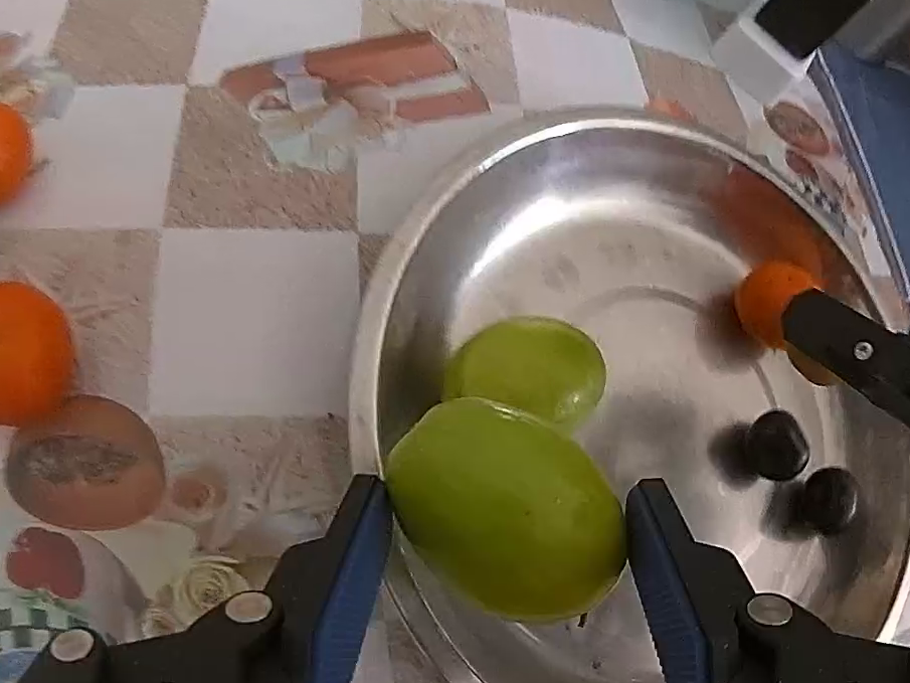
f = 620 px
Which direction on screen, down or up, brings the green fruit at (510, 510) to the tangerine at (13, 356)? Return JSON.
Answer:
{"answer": "up"}
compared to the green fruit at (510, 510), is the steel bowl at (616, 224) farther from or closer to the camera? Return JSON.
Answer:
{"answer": "farther"}
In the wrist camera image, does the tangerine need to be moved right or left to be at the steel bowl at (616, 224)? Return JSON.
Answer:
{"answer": "right"}
